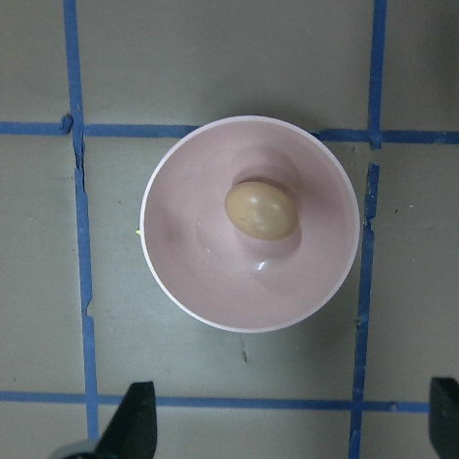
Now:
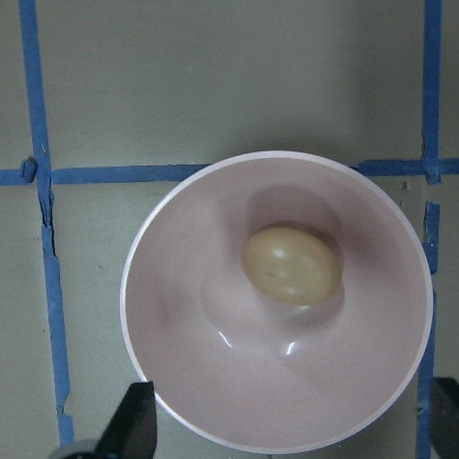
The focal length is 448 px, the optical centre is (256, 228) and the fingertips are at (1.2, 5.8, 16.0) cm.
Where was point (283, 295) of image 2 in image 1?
[256, 231]
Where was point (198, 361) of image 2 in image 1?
[193, 271]
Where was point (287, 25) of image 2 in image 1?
[267, 20]
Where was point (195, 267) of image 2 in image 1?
[192, 204]
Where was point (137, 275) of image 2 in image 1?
[152, 204]
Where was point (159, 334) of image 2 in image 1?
[166, 249]
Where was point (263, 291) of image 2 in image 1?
[241, 228]
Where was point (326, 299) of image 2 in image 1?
[287, 235]
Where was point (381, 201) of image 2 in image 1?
[329, 160]
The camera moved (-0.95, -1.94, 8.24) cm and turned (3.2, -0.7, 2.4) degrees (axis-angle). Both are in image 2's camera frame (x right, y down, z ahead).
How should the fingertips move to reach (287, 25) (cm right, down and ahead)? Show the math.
Match in image 1: (267, 20)
Lens distortion: small
Without the rotation = (267, 20) rotated by (-3.2, 0.7, -2.4) degrees = (264, 49)
Parallax in y = 49 - 25 = 24 px
Pixels from centre = 49 - 228 = -179 px
Depth = (focal length * move down - pixels from centre * move ahead) / parallax = (448 * (-1.94) - (-179) * 8.24) / 24 = (-869.12 - (-1474.96)) / 24 = 605.84 / 24 = 25.2 cm
Right of the camera = (x - centre x) * depth / focal length = (287 - 256) * 25.2 / 448 = 1.7 cm
Down from the camera = (y - centre y) * depth / focal length = (25 - 228) * 25.2 / 448 = -11.4 cm
Offset = (right, down, depth) - fingertips = (1.7, -11.4, 25.2) - (1.2, 5.8, 16.0) = (0.5, -17.2, 9.2) cm
Is that point where the fingertips would close? no
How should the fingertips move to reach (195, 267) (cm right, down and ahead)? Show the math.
Match in image 1: (192, 204)
Lens distortion: small
Without the rotation = (192, 204) rotated by (-3.2, 0.7, -2.4) degrees = (197, 232)
Parallax in y = 232 - 267 = -35 px
Pixels from centre = 232 - 228 = 4 px
Depth = (focal length * move down - pixels from centre * move ahead) / parallax = (448 * (-1.94) - 4 * 8.24) / (-35) = (-869.12 - 32.96) / (-35) = -902.08 / (-35) = 25.8 cm
Right of the camera = (x - centre x) * depth / focal length = (195 - 256) * 25.8 / 448 = -3.5 cm
Down from the camera = (y - centre y) * depth / focal length = (267 - 228) * 25.8 / 448 = 2.2 cm
Offset = (right, down, depth) - fingertips = (-3.5, 2.2, 25.8) - (1.2, 5.8, 16.0) = (-4.7, -3.6, 9.8) cm
Is that point where the fingertips would close? no
